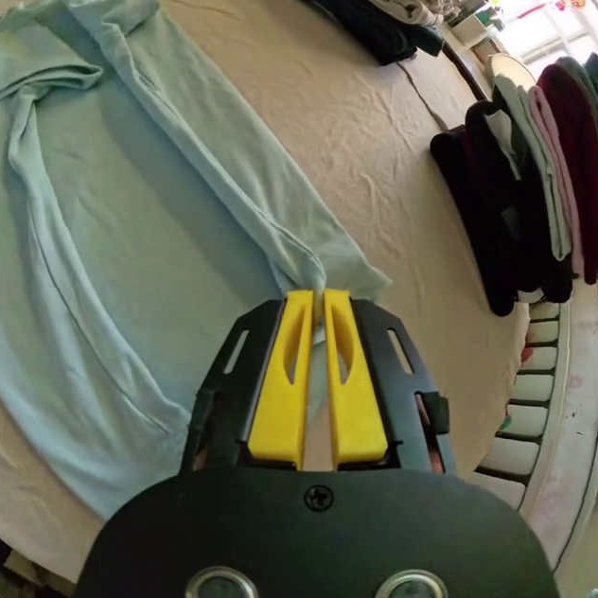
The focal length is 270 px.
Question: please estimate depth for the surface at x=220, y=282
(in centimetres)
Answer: ~19.5 centimetres

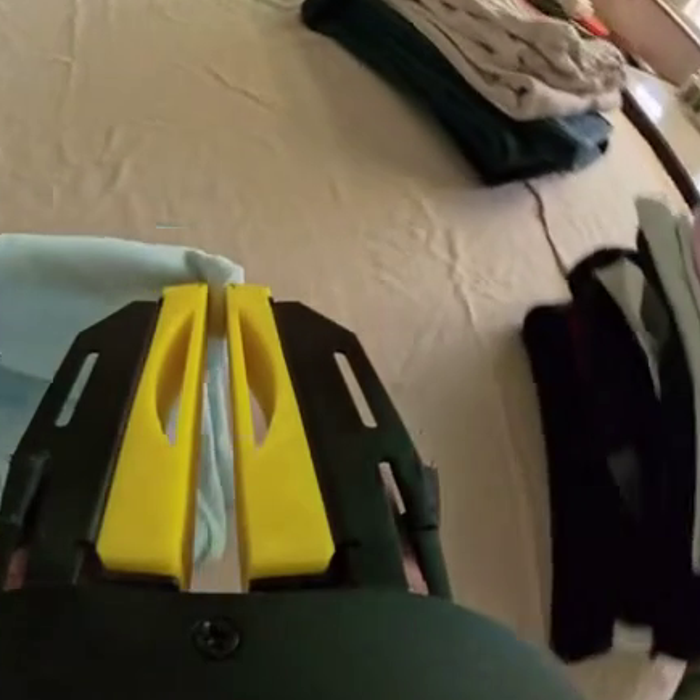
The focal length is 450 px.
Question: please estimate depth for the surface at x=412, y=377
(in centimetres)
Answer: ~40.7 centimetres

